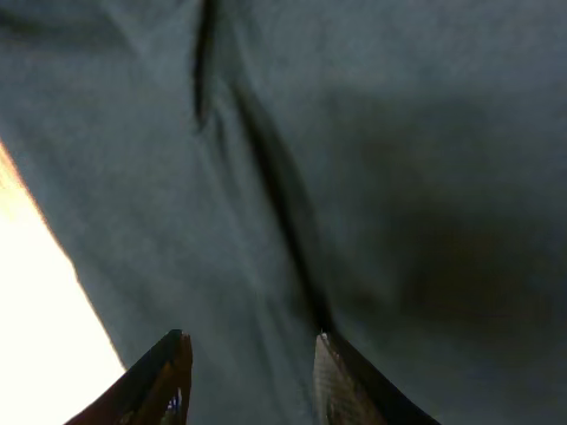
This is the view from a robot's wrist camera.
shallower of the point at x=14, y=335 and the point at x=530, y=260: The point at x=530, y=260.
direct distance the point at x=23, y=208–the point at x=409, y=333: 17 cm.
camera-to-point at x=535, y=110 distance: 12 cm.
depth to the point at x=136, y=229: 15 cm.
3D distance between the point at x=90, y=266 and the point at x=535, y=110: 17 cm.
